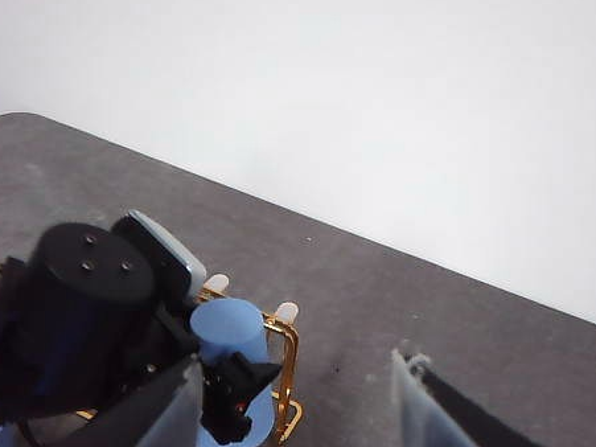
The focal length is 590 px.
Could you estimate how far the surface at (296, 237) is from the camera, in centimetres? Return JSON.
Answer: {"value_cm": 91}
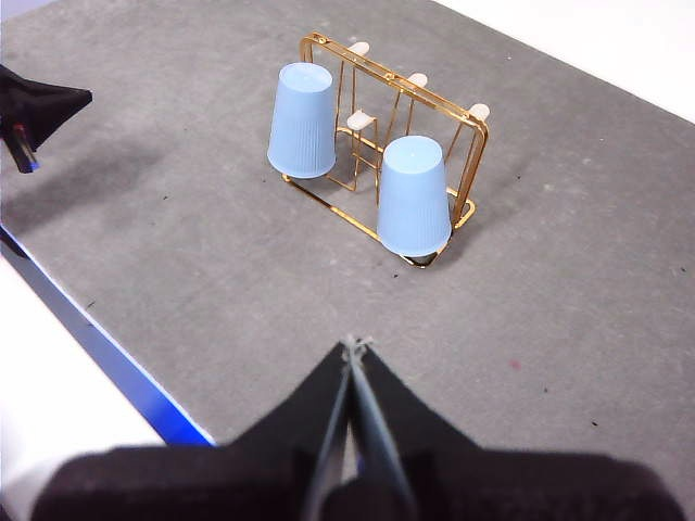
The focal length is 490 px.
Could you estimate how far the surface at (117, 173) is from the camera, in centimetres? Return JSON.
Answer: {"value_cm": 62}
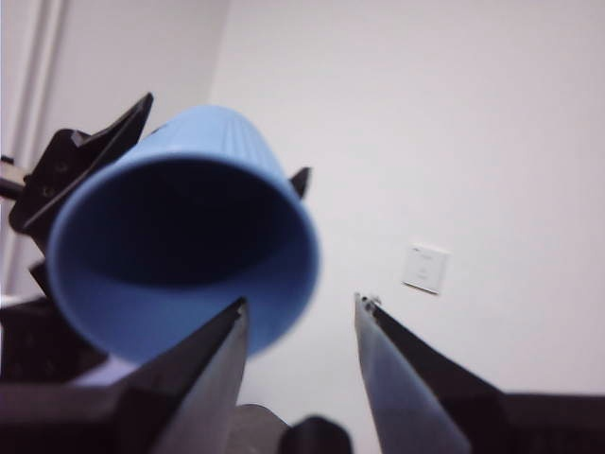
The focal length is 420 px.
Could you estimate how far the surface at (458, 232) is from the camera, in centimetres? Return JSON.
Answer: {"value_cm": 87}
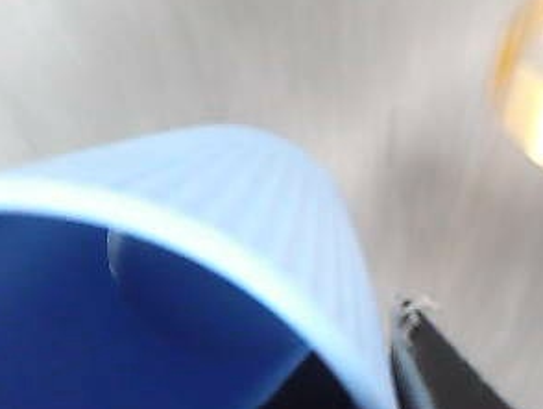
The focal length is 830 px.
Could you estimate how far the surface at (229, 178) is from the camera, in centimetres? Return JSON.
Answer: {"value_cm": 19}
